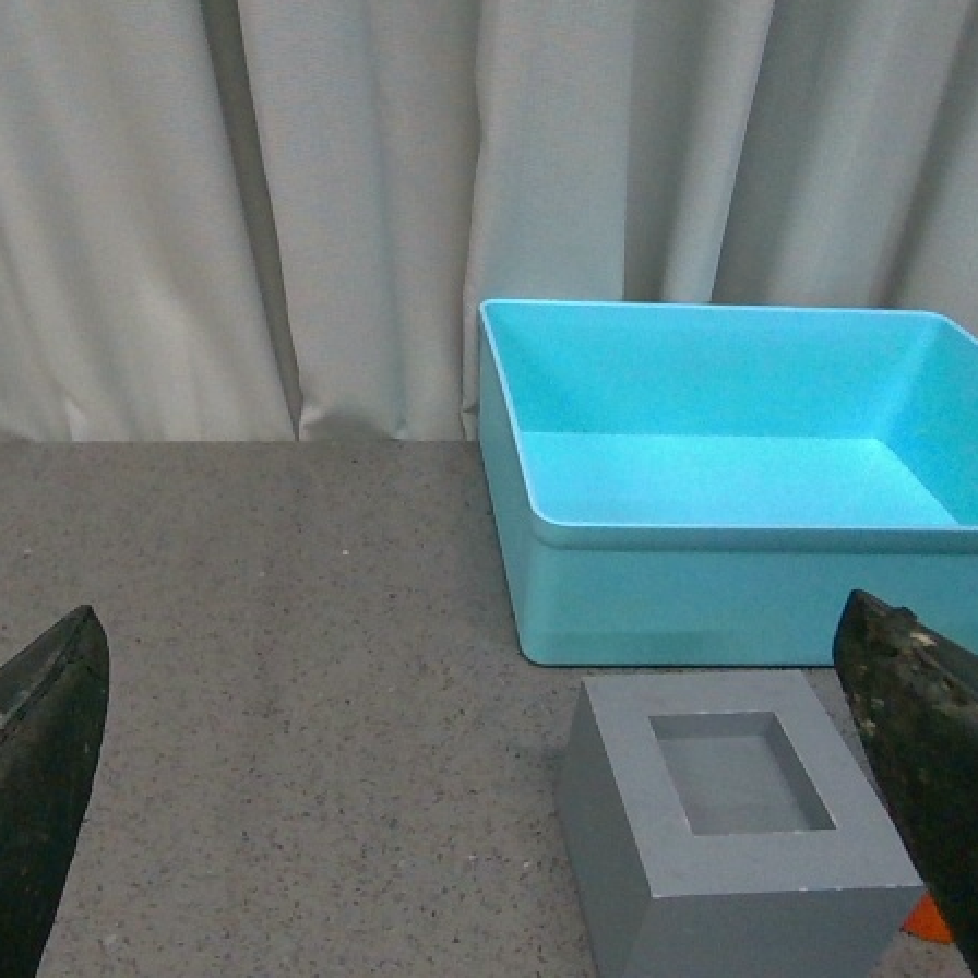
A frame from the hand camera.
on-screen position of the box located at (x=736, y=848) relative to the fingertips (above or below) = Below
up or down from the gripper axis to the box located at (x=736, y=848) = Down
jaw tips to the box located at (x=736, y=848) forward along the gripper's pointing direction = 10.4 cm
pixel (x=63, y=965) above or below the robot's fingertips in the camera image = Below
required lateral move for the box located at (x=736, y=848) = Right
